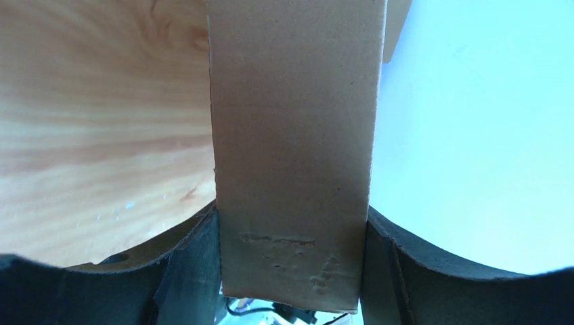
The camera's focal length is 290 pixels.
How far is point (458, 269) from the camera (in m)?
0.062
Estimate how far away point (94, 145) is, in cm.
19.9
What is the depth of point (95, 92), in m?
0.185
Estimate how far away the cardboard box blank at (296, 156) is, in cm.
10.8
